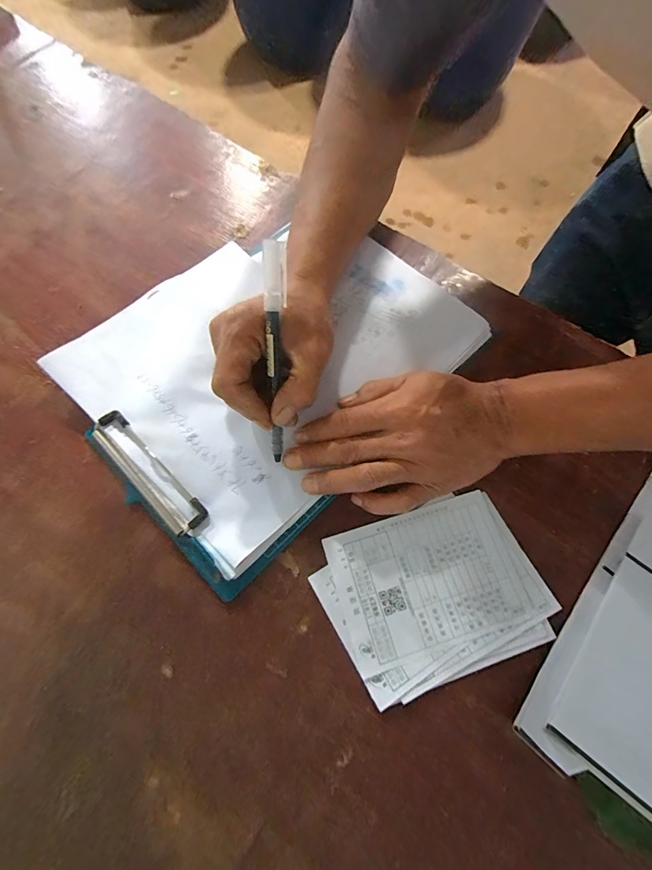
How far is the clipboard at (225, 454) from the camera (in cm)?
32.1
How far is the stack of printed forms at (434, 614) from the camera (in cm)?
26.9
